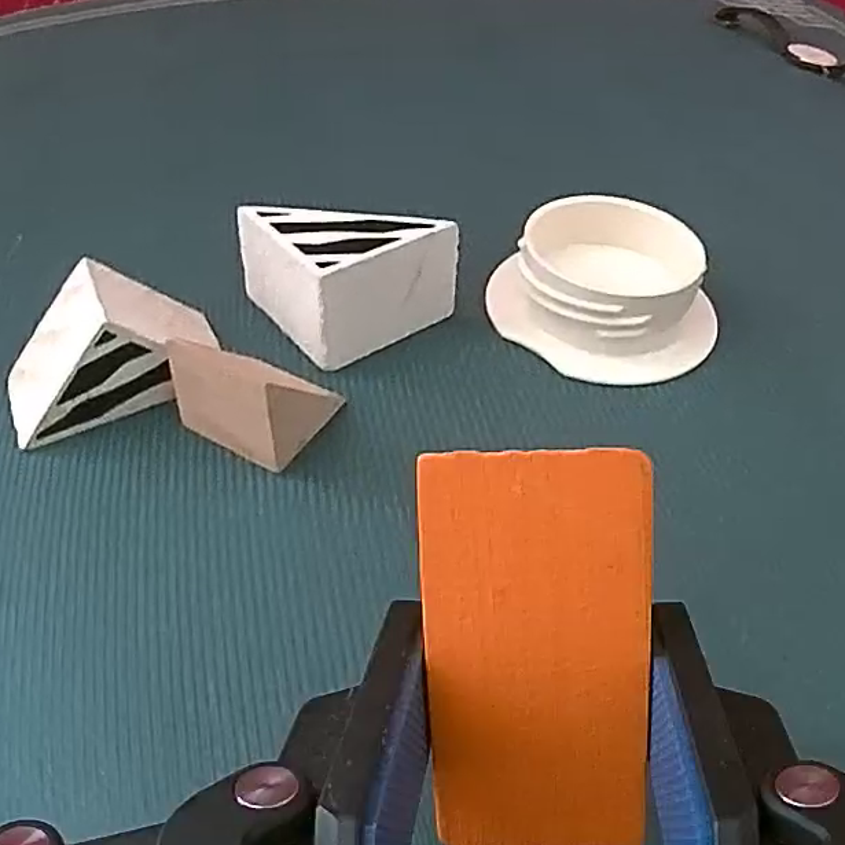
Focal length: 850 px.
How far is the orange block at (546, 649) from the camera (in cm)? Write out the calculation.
True size: about 2.9 cm
Endpoints: (425, 649), (649, 649)
Size in the image = 649 - 425 = 224 px
Depth = focal length * true size / size in the image = 850 * 2.9 / 224 = 11.0 cm
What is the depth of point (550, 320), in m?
0.220
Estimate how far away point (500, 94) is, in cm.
35.3
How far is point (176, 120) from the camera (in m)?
0.308
